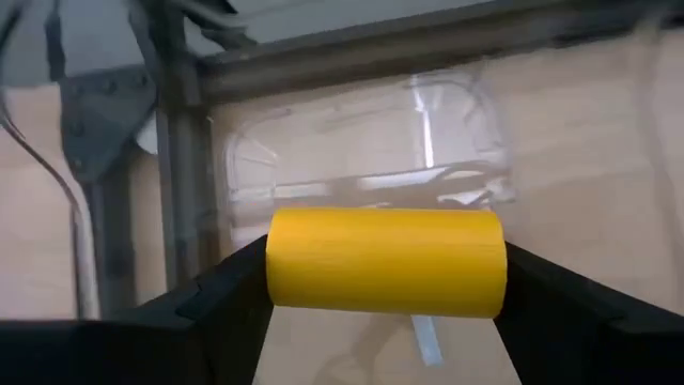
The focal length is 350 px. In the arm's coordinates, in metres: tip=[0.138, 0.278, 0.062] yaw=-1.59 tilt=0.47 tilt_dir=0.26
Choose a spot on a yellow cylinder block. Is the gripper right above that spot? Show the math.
Yellow cylinder block: pixel (385, 262)
Going straight down, the gripper lands at: (376, 256)
Error right in the image ≈ 0.003 m
Error up in the image ≈ 0.001 m
Image right, in the arm's axes = (cos(yaw), sin(yaw)) = (cos(-1.59), sin(-1.59)) = (-0.019, -1.000)
Image up, in the arm's axes = (-sin(yaw), cos(yaw)) = (1.000, -0.019)
Move = error right · image right + error up · image up = 0.003 · (-0.019, -1.000) + 0.001 · (1.000, -0.019) = (0.001, -0.003) m
Target = tip + move = (0.138, 0.278) + (0.001, -0.003) = (0.139, 0.275) m
Distance to move = √(0.001² + (-0.003)²) = 0.003 m
Lined up (within 0.02 m)? 0.003 < 0.02, so yes
